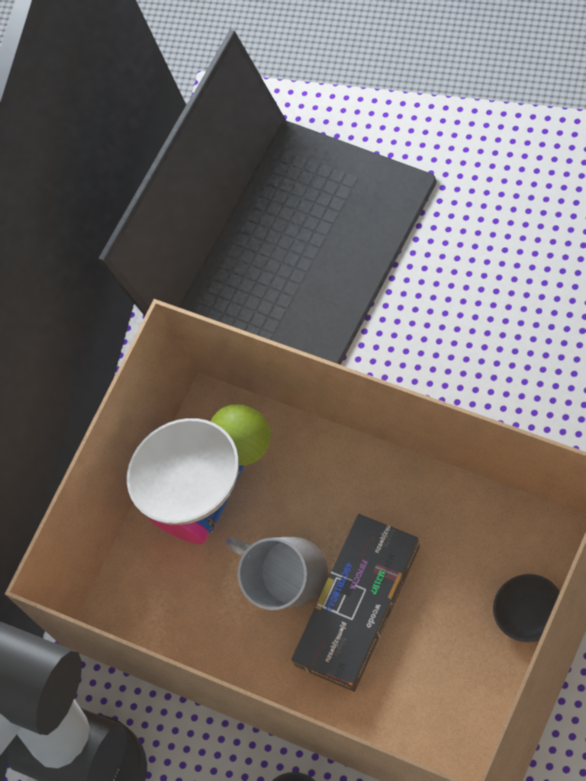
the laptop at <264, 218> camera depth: 2.83m
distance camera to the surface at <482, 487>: 2.63m
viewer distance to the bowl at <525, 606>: 2.56m
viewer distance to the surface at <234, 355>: 2.63m
